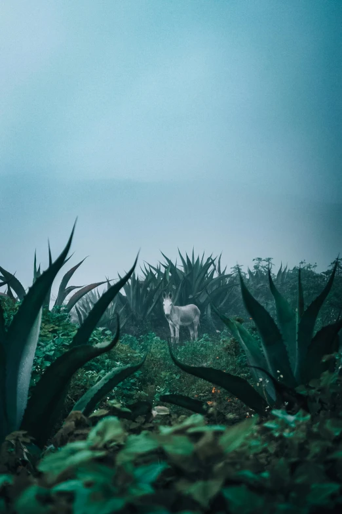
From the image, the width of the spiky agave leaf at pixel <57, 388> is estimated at 0.19 metres.
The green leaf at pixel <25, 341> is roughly 0.21 metres across.
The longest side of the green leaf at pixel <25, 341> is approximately 1.48 metres.
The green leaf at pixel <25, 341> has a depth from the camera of 4.80 metres.
